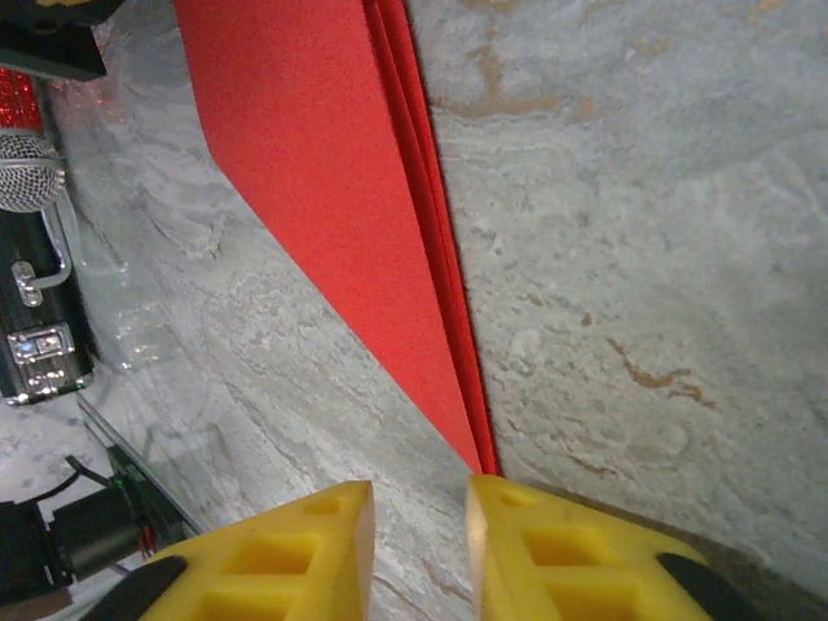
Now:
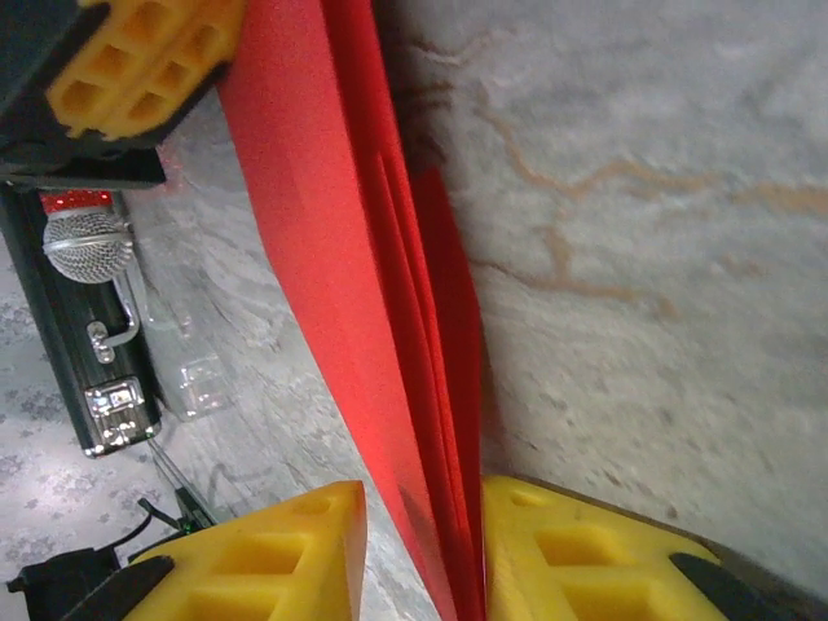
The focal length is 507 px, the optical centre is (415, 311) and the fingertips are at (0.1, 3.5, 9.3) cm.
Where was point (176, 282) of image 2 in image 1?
[113, 207]
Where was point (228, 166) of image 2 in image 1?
[172, 57]
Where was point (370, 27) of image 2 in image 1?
out of view
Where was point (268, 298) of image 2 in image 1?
[210, 199]
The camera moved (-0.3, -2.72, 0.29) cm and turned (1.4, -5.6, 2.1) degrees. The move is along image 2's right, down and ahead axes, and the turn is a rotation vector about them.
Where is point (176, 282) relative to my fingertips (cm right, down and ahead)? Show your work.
In image 1: (113, 207)
Lens distortion: small
With the camera's turn undone = (113, 207) rotated by (-1.4, 5.6, -2.1) degrees = (175, 234)
Disparity in y = 234 - 282 = -48 px
Pixels from centre = 234 - 311 = -77 px
Depth = (focal length * move down - pixels from centre * move ahead) / disparity = (507 * (-2.72) - (-77) * 0.29) / (-48) = (-1379.04 - (-22.33)) / (-48) = -1356.71 / (-48) = 28.3 cm
Right of the camera ~ -13.5 cm
Down from the camera ~ -1.6 cm
From the fingertips = (right, down, depth) - fingertips = (-13.5, -1.6, 28.3) - (0.1, 3.5, 9.3) = (-13.6, -5.1, 19.0) cm
Would closing now pinch that exact spot? no
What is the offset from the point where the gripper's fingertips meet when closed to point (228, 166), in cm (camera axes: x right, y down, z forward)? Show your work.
In image 1: (172, 57)
Lens distortion: small
With the camera's turn undone = (172, 57) rotated by (-1.4, 5.6, -2.1) degrees = (224, 90)
Disparity in y = 90 - 166 = -76 px
Pixels from centre = 90 - 311 = -221 px
Depth = (focal length * move down - pixels from centre * move ahead) / disparity = (507 * (-2.72) - (-221) * 0.29) / (-76) = (-1379.04 - (-64.09)) / (-76) = -1314.95 / (-76) = 17.3 cm
Right of the camera = (x - centre x) * depth / focal length = (228 - 415) * 17.3 / 507 = -6.4 cm
Down from the camera = (y - centre y) * depth / focal length = (166 - 311) * 17.3 / 507 = -4.9 cm
From the fingertips = (right, down, depth) - fingertips = (-6.4, -4.9, 17.3) - (0.1, 3.5, 9.3) = (-6.5, -8.4, 8.0) cm
Would closing now pinch that exact spot? no
